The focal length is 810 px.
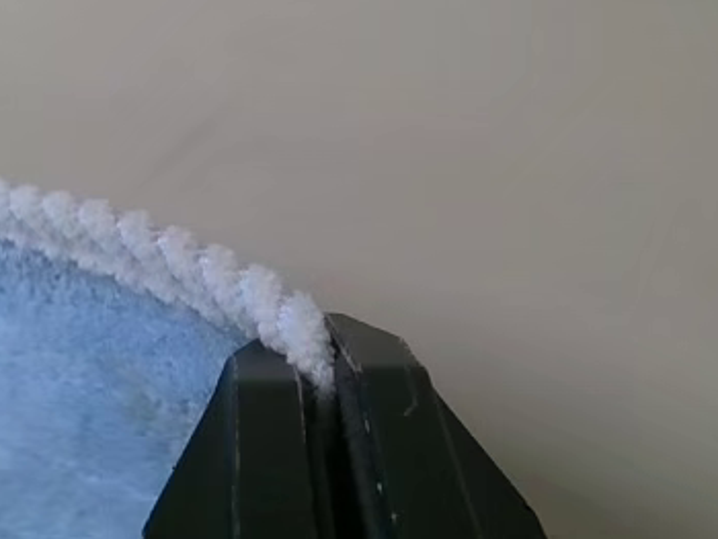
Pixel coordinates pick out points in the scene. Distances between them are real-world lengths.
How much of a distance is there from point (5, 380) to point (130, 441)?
0.080ft

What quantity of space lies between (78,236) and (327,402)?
4.7 cm

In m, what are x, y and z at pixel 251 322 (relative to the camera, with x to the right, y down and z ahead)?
(-0.012, 0.006, 0.092)

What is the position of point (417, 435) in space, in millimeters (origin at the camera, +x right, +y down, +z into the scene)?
(5, 14, 69)

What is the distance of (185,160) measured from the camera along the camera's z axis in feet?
0.585

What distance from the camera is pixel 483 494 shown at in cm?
6.6

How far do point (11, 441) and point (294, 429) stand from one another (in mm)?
57

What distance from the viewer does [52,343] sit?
0.110 meters

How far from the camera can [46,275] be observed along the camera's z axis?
0.112 metres

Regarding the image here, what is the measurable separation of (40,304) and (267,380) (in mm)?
53

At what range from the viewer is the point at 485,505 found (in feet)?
0.214

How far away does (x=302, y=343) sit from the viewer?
0.084 m

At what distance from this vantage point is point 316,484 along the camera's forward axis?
0.068 meters

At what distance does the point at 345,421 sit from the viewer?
0.074 meters

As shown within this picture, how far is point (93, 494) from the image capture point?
99 mm

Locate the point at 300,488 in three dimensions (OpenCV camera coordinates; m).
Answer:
(-0.005, 0.017, 0.064)
